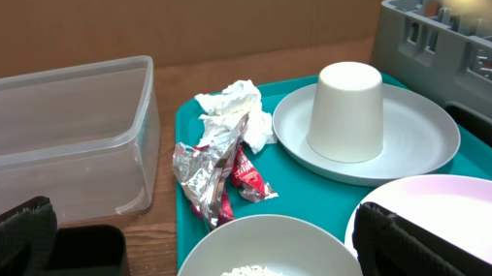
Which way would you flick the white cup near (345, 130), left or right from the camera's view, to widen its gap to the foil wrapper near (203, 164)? Right
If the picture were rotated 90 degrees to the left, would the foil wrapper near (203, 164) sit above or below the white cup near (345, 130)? Below
